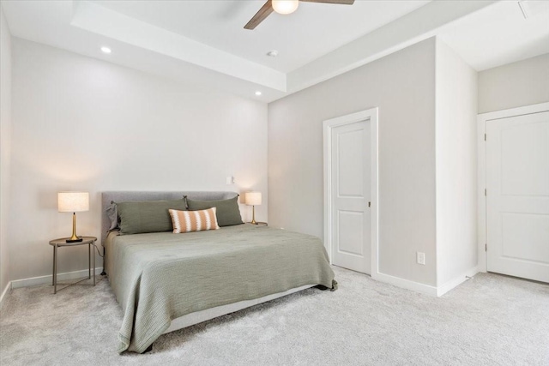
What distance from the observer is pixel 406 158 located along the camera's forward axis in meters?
3.16

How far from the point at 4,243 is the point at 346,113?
4.00 meters

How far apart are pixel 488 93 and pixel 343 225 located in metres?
2.48

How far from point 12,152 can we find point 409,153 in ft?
13.9

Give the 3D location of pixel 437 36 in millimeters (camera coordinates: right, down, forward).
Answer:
(1637, -1470, 2908)

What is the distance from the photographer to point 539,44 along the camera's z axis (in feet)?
9.98

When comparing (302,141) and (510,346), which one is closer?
(510,346)

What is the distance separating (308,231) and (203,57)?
9.28ft

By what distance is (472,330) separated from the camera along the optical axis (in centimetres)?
218

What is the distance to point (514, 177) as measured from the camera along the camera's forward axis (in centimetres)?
347

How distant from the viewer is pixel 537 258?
3.30 m

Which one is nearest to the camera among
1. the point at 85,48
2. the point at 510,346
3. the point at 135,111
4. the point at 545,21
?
the point at 510,346

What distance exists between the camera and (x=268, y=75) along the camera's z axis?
4363 mm

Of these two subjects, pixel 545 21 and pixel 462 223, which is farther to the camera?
pixel 462 223

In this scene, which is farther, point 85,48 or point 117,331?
point 85,48

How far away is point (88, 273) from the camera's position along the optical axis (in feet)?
11.3

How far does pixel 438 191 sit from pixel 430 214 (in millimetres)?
249

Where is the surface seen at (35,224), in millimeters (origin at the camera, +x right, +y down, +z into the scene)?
(-2617, 451, 3180)

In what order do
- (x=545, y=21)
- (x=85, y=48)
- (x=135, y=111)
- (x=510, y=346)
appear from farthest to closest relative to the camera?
(x=135, y=111), (x=85, y=48), (x=545, y=21), (x=510, y=346)

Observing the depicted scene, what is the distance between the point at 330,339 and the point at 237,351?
0.66 meters

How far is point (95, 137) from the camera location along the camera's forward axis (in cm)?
356

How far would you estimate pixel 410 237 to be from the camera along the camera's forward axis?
3111 millimetres

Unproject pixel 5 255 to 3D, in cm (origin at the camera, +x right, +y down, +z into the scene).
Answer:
(-264, 71, 285)
